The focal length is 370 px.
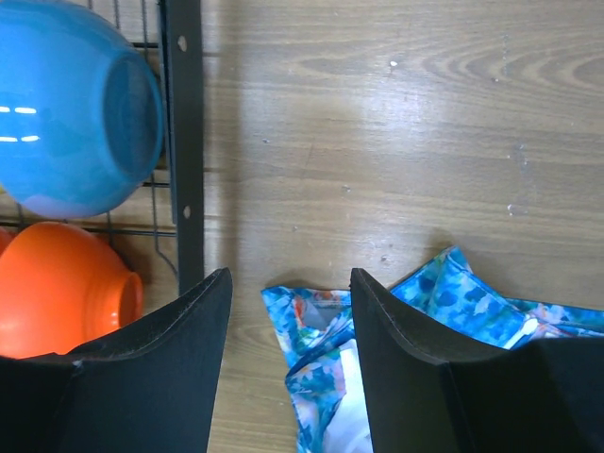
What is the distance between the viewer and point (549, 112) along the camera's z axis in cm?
24.2

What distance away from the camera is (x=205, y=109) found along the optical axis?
263 millimetres

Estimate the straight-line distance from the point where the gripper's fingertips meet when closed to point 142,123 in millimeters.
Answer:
129

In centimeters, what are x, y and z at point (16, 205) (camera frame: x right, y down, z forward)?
(-23.1, -1.9, 29.4)

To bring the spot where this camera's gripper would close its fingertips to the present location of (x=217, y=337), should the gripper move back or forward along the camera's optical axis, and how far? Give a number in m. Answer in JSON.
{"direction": "back", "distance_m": 0.026}

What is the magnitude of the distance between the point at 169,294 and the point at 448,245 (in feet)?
0.73

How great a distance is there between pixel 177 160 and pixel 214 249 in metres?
0.10

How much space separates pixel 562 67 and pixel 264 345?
29.3cm

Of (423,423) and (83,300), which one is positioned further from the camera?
(83,300)

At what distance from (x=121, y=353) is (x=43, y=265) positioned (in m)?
0.18

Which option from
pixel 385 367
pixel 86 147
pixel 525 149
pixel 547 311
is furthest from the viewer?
pixel 547 311

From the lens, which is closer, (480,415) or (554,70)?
(480,415)

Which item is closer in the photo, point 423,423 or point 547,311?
point 423,423

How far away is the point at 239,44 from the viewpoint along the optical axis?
9.83 inches

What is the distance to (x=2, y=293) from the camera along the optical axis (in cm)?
19.5

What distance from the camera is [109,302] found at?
0.746 feet

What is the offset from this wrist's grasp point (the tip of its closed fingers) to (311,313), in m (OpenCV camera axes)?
(0.011, 0.042, 0.119)

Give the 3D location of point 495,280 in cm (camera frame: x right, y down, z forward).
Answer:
(14.3, 3.9, 27.6)

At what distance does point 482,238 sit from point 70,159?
0.857 ft

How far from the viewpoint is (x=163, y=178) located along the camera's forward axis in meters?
0.28

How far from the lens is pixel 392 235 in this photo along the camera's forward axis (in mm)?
275

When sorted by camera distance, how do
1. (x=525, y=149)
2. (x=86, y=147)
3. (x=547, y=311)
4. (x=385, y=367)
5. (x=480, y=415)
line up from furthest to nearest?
(x=547, y=311), (x=525, y=149), (x=86, y=147), (x=385, y=367), (x=480, y=415)

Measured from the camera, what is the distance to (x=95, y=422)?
0.06m

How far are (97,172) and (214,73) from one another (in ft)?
0.38

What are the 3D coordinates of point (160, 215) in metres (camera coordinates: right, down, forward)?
(-0.111, -0.010, 0.287)

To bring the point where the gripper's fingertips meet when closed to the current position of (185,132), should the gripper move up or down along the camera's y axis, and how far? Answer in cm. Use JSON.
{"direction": "up", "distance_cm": 7.6}

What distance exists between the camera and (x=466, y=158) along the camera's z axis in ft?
0.84
